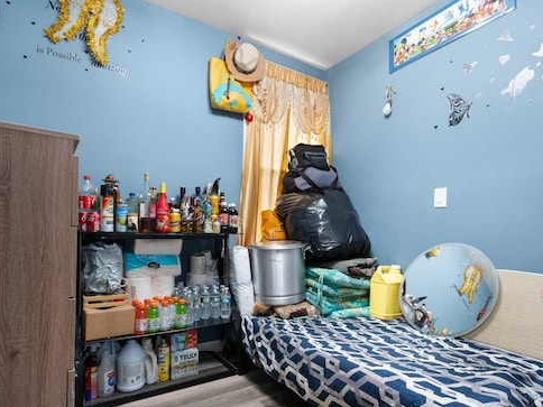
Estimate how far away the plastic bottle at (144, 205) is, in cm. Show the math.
Endpoints: (145, 172), (142, 232)
Real span: about 37.4 cm
Span in pixels = sqrt((145 - 142)^2 + (232 - 172)^2) = 60 px
Focal length: about 300 px
Distance = focal length * real span / span in pixels = 300 * 37.4 / 60 = 187.0 cm
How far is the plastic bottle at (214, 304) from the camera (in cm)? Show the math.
Endpoints: (215, 284), (215, 319)
Real span: about 24.4 cm
Span in pixels = 319 - 284 = 35 px
Distance = focal length * real span / span in pixels = 300 * 24.4 / 35 = 209.1 cm
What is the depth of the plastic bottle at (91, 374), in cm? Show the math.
Endpoints: (90, 347), (90, 401)
Real span: about 29.1 cm
Span in pixels = 401 - 347 = 54 px
Distance = focal length * real span / span in pixels = 300 * 29.1 / 54 = 161.7 cm
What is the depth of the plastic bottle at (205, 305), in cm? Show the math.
Endpoints: (205, 285), (205, 321)
Real span: about 24.2 cm
Span in pixels = 321 - 285 = 36 px
Distance = focal length * real span / span in pixels = 300 * 24.2 / 36 = 201.7 cm
